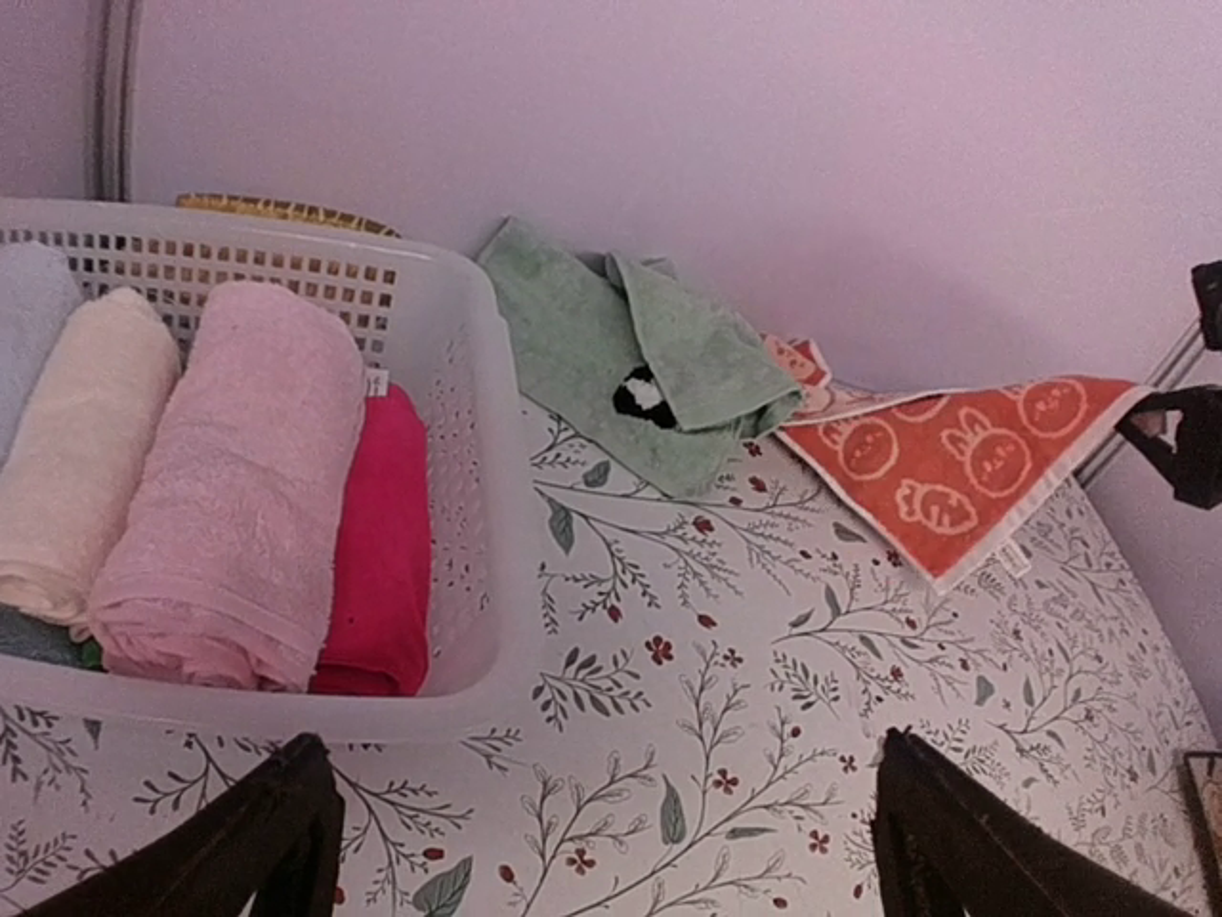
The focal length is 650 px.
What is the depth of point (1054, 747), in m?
0.379
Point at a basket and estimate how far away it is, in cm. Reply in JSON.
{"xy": [417, 306], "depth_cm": 34.1}
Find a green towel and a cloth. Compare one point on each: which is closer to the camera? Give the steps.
Green towel: at (587, 329), depth ~ 48.8 cm
Cloth: at (214, 583), depth ~ 15.1 cm
Depths: 15.1 < 48.8
Closer: cloth
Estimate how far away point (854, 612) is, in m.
0.409
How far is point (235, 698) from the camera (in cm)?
14.5
